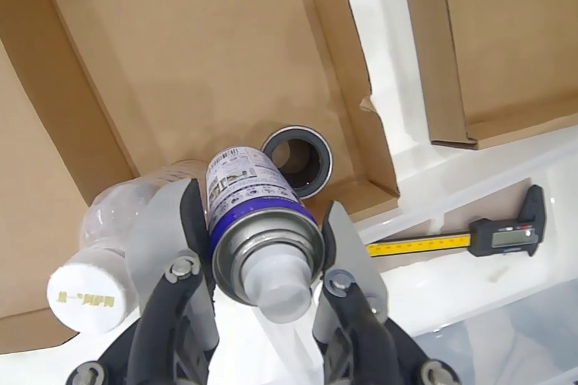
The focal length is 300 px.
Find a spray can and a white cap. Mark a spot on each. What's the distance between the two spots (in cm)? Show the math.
Spray can: at (268, 249), depth ≈ 10.6 cm
White cap: at (276, 275), depth ≈ 9.9 cm
Gap in the image plane ≈ 0.8 cm
Depth gap = 10.6 − 9.9 = 0.7 cm
Distance = √(gap in the image plane² + depth gap²) = √(0.8² + 0.7²) = 1.1 cm
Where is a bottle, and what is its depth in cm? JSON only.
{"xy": [90, 293], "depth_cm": 10.6}
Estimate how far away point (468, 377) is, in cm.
26.4
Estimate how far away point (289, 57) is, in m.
0.246
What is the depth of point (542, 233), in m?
0.278
